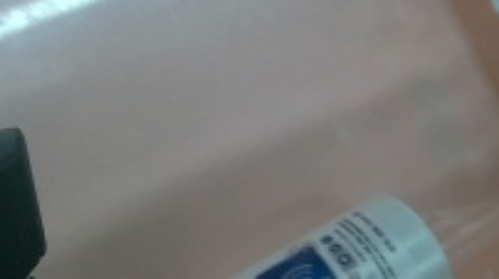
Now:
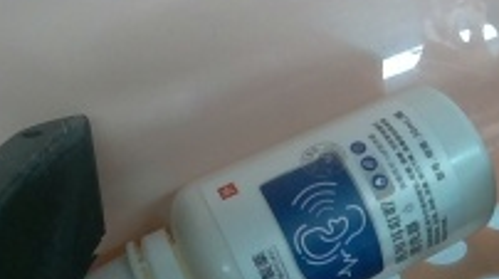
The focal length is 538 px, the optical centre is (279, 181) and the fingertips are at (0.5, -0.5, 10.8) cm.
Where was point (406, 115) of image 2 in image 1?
[362, 213]
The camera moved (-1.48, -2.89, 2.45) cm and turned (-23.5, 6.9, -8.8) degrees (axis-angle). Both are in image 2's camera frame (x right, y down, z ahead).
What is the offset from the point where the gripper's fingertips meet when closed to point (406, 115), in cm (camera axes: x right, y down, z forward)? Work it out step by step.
In image 1: (362, 213)
Lens distortion: small
Without the rotation = (362, 213) rotated by (23.5, -6.9, 8.8) degrees = (310, -6)
Shift in y = -6 - 115 = -121 px
Pixels from centre = -6 - 181 = -187 px
Depth = (focal length * move down - pixels from centre * move ahead) / shift = (538 * (-2.89) - (-187) * 2.45) / (-121) = (-1554.82 - (-458.15)) / (-121) = -1096.67 / (-121) = 9.1 cm
Right of the camera = (x - centre x) * depth / focal length = (406 - 279) * 9.1 / 538 = 2.1 cm
Down from the camera = (y - centre y) * depth / focal length = (115 - 181) * 9.1 / 538 = -1.1 cm
From the fingertips = (right, down, depth) - fingertips = (2.1, -1.1, 9.1) - (0.5, -0.5, 10.8) = (1.6, -0.6, -1.7) cm
Is that point where the fingertips would close? maybe
